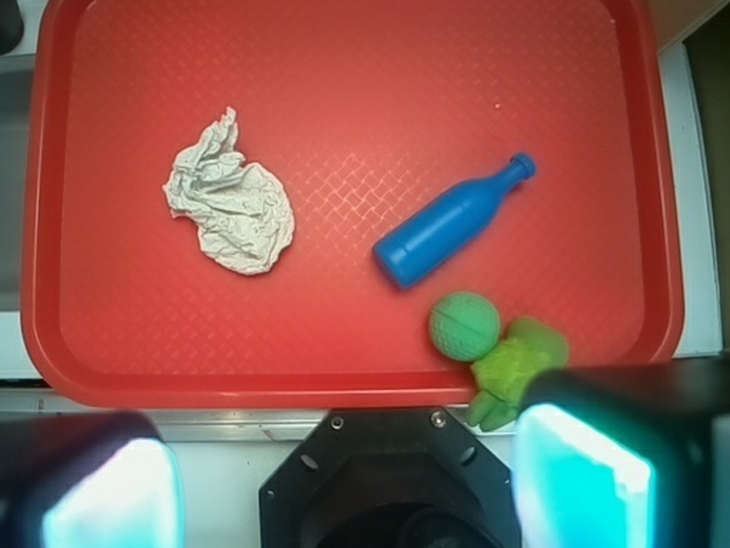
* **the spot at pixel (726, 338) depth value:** 11.8 inches.
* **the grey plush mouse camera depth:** Not in view.
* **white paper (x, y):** (231, 211)
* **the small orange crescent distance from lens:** Not in view.
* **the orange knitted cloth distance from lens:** Not found.
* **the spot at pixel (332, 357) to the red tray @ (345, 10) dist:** 8.8 inches.
